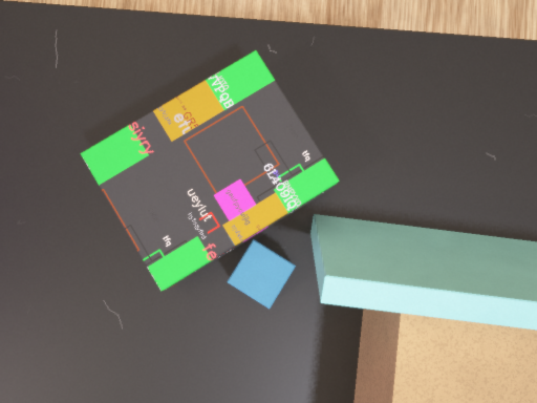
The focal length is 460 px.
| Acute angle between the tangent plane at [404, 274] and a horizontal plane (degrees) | 68 |
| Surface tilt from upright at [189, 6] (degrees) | 90 |
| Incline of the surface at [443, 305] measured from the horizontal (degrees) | 22 |
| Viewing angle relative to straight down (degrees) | 6 |
